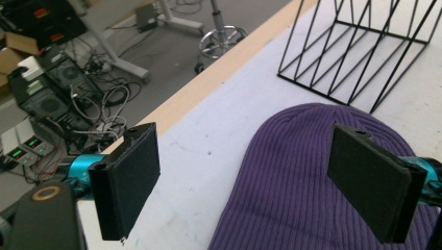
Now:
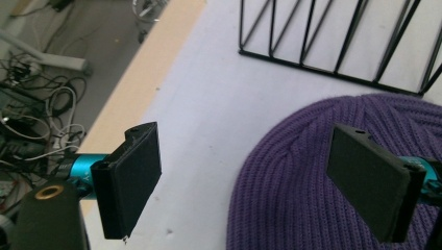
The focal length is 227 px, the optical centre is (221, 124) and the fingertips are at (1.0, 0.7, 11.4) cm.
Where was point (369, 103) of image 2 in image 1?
[339, 108]
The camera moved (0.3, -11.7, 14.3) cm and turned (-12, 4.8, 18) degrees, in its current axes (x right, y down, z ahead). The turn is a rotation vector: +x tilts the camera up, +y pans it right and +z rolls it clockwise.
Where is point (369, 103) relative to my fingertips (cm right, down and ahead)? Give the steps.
Same point in image 1: (339, 108)
Lens distortion: small
Without the rotation = (339, 108) rotated by (12, -4.8, -18) degrees = (303, 27)
Disparity in y = 27 - 103 = -76 px
Pixels from centre = 27 - 124 = -97 px
Depth = (focal length × move down - pixels from centre × move ahead) / disparity = (227 × (-11.7) - (-97) × 14.3) / (-76) = (-2655.9 - (-1387.1)) / (-76) = -1268.8 / (-76) = 16.7 cm
Right of the camera = (x - centre x) × depth / focal length = (369 - 221) × 16.7 / 227 = 10.9 cm
Down from the camera = (y - centre y) × depth / focal length = (103 - 124) × 16.7 / 227 = -1.5 cm
Offset = (right, down, depth) - fingertips = (10.9, -1.5, 16.7) - (1.0, 0.7, 11.4) = (9.9, -2.2, 5.3) cm
Is that point where the fingertips would close? no
